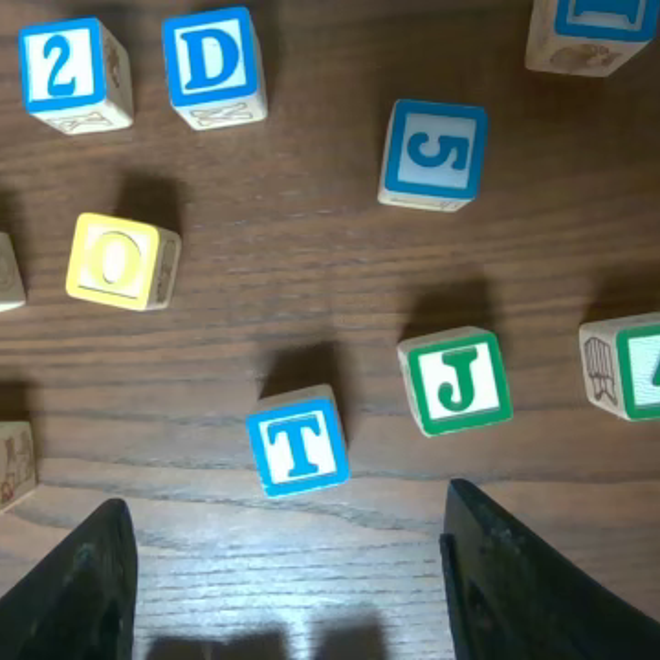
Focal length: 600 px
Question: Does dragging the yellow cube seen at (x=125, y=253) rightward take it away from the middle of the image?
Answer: no

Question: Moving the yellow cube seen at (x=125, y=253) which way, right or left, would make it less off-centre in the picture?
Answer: right

